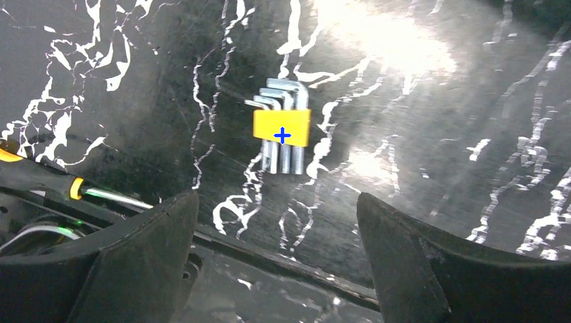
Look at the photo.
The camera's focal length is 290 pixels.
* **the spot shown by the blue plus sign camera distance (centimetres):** 18.5
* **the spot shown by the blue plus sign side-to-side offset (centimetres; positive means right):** 0.4
